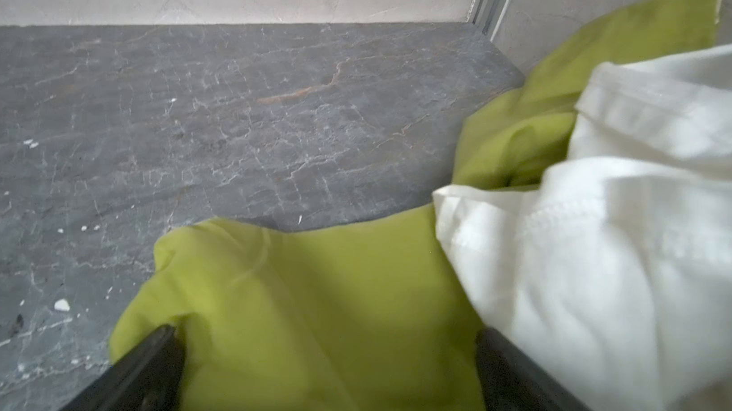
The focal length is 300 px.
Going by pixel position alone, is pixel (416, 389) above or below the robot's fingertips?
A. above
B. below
B

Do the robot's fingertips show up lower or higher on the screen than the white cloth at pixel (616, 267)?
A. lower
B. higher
A

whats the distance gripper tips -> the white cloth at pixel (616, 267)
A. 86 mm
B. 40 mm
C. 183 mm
A

